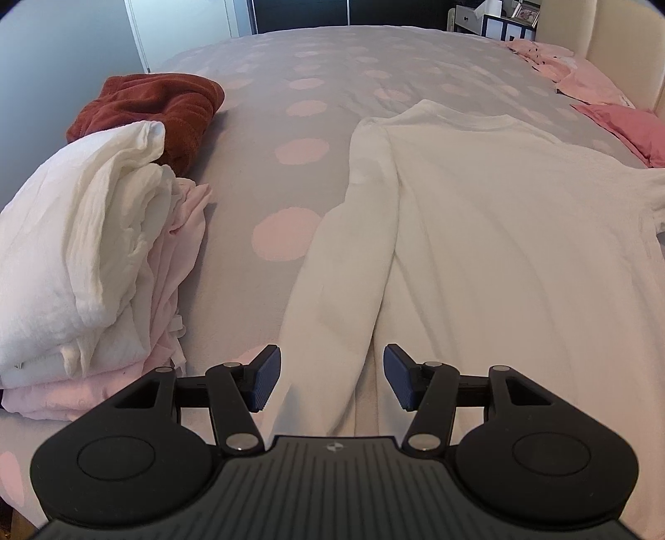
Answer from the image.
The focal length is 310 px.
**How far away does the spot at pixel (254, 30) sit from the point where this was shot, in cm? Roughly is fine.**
175 centimetres

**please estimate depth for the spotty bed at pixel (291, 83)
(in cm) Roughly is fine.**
58 centimetres

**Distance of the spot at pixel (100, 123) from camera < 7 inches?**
no

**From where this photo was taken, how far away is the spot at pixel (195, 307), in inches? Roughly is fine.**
10 inches

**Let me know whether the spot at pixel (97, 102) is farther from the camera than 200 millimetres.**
yes

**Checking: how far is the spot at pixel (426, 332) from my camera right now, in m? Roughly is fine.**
0.24 metres

